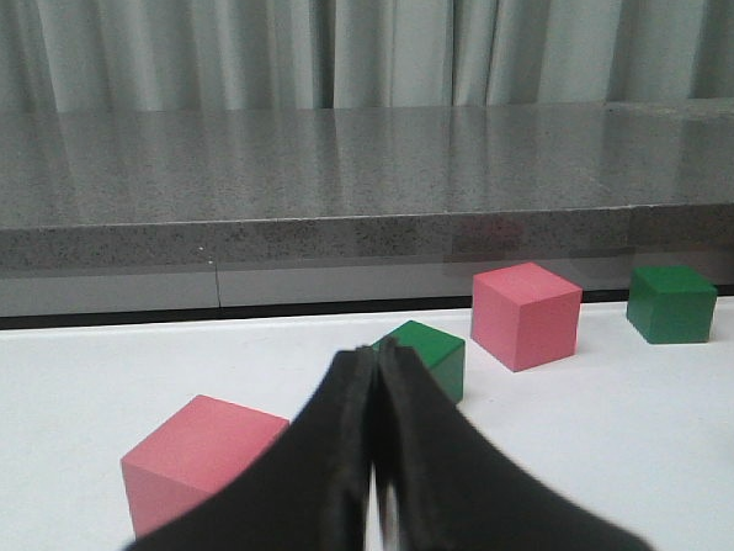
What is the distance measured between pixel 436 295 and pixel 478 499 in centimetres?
51.1

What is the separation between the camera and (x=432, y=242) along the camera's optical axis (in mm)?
540

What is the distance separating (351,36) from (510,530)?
110.6cm

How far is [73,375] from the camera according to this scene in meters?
0.49

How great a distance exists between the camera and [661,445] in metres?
0.40

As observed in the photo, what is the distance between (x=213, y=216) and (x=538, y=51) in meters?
0.85

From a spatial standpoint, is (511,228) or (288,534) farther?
(511,228)

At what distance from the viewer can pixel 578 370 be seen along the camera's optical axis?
0.48 metres

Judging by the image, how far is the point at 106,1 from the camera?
105.0cm

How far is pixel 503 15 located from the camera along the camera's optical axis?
106.3 centimetres

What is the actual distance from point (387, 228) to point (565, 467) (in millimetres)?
243

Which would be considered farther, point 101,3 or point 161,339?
point 101,3

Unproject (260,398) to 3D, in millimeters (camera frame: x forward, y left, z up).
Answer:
(454, 79, -91)

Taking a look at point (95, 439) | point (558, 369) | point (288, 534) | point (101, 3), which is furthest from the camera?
point (101, 3)

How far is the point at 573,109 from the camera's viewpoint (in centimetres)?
105.0

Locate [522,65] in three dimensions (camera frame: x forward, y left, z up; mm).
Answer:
(1127, -295, 396)

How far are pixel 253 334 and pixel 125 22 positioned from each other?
77.8cm

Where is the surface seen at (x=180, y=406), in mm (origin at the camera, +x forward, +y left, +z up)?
(448, 136, -95)

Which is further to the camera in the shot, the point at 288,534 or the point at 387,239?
the point at 387,239

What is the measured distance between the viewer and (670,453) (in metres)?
0.39

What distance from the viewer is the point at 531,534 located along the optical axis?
61 millimetres

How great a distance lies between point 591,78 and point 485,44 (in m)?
0.21

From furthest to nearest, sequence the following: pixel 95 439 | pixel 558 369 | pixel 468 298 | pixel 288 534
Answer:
pixel 468 298 → pixel 558 369 → pixel 95 439 → pixel 288 534
